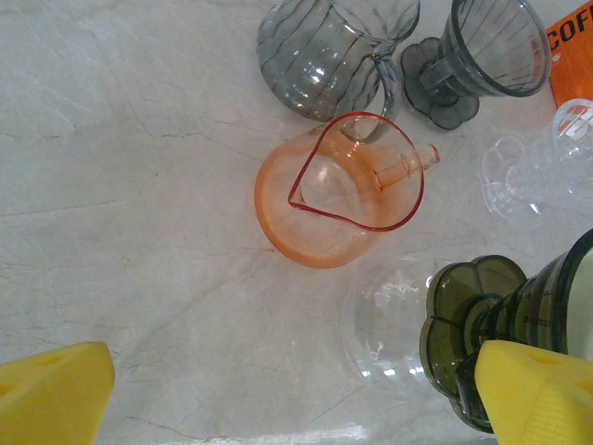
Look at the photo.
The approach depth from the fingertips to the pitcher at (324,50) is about 0.20 m.
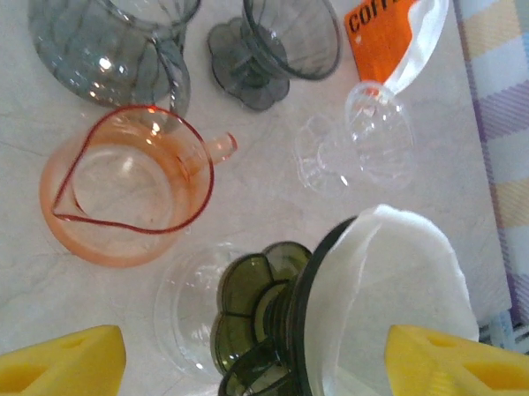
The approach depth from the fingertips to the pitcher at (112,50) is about 0.17 m.
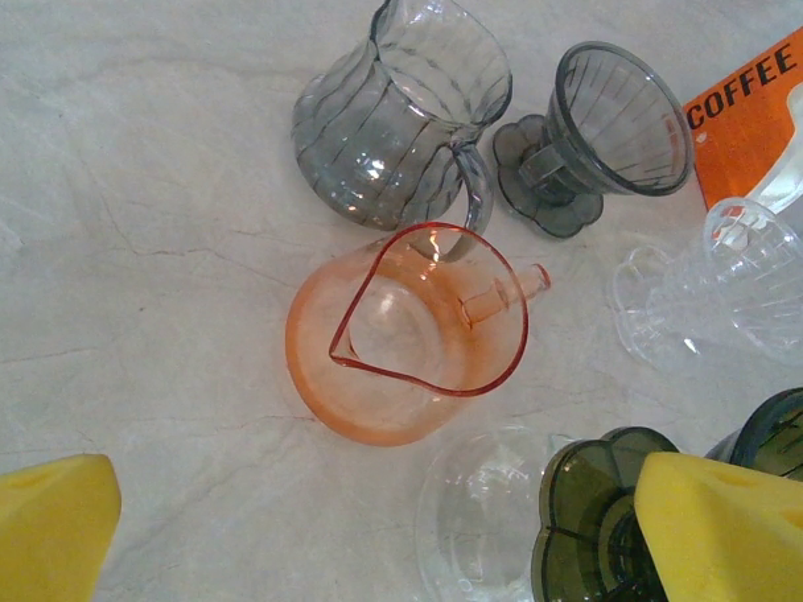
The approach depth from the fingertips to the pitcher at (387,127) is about 0.19 m.
